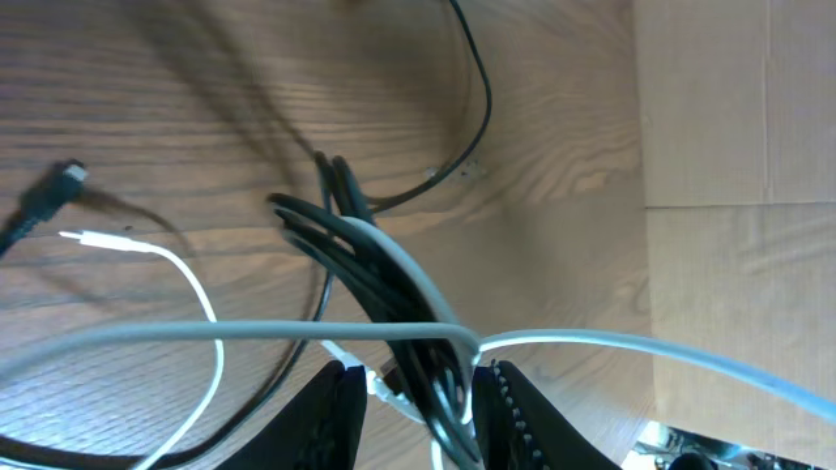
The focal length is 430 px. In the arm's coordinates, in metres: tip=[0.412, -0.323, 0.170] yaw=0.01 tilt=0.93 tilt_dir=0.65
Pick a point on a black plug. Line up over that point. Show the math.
Black plug: pixel (56, 188)
Where the gripper would land: (169, 310)
Error right in the image ≈ -0.046 m
Error up in the image ≈ 0.056 m
Image right, in the arm's axes = (cos(yaw), sin(yaw)) = (cos(0.01), sin(0.01)) = (1.000, 0.010)
Image up, in the arm's axes = (-sin(yaw), cos(yaw)) = (-0.010, 1.000)
Move = error right × image right + error up × image up = -0.046 × (1.000, 0.010) + 0.056 × (-0.010, 1.000) = (-0.047, 0.056) m
Target = tip + move = (0.412, -0.323) + (-0.047, 0.056) = (0.365, -0.267) m
Length of the move = √((-0.047)² + 0.056²) = 0.073 m
Lined up before moving (within 0.02 m)? 0.073 ≥ 0.02, so no
